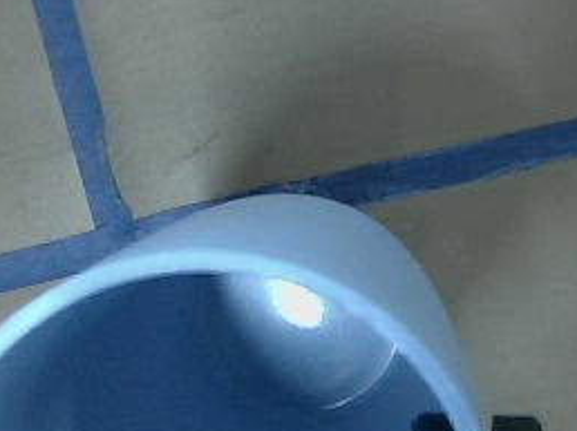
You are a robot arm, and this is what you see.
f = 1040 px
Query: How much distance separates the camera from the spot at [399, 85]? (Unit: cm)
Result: 25.7 centimetres
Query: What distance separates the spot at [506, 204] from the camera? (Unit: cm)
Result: 25.9 centimetres
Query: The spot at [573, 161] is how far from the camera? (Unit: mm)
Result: 255 millimetres
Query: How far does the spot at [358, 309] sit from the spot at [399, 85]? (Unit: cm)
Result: 10.8 centimetres
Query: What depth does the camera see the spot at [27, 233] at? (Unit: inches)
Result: 10.9 inches
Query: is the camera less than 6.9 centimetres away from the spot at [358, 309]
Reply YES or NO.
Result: NO
